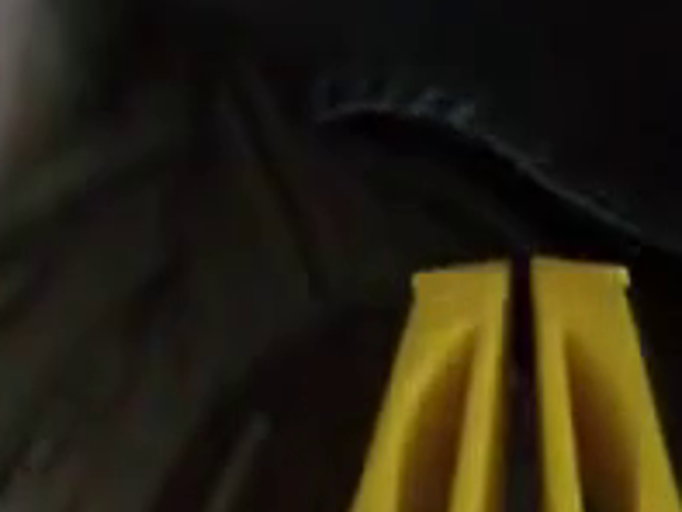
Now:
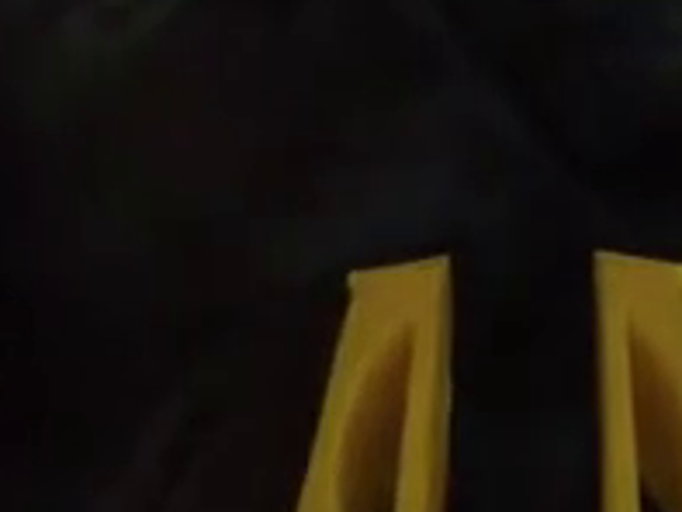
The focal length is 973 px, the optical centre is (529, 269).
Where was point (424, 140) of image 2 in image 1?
out of view
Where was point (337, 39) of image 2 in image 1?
out of view
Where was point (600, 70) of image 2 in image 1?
out of view
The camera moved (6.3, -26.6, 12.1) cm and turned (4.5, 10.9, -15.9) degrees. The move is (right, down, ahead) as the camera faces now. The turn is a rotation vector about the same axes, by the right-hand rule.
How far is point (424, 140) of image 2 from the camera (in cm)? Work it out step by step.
Same point in image 1: out of view, so can't triangulate
Estimated depth ≈ 34.9 cm
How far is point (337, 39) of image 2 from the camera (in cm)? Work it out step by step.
Same point in image 1: out of view, so can't triangulate
Estimated depth ≈ 38.3 cm
